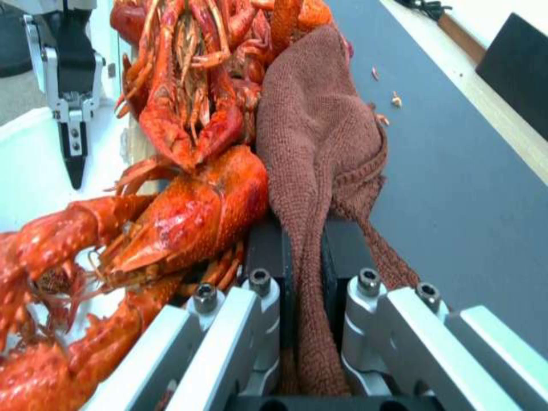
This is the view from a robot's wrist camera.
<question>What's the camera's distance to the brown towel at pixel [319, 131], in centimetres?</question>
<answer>13.6 centimetres</answer>
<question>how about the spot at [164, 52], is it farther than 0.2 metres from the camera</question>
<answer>no</answer>
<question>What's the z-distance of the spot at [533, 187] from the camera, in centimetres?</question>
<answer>29.7 centimetres</answer>
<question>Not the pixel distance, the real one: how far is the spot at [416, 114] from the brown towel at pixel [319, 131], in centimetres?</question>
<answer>19.0 centimetres</answer>
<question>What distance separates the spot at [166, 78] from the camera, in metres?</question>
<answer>0.116 metres</answer>
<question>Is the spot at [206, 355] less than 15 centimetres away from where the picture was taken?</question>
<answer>yes</answer>
